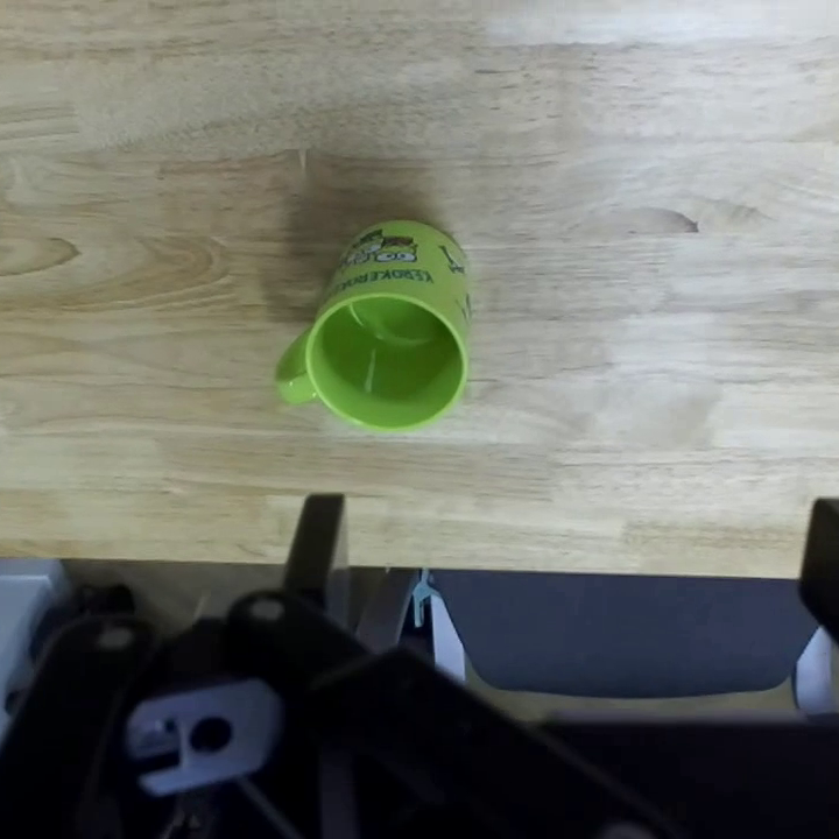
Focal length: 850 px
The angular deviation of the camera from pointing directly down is 36 deg.
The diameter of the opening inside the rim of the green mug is 8.0 centimetres.
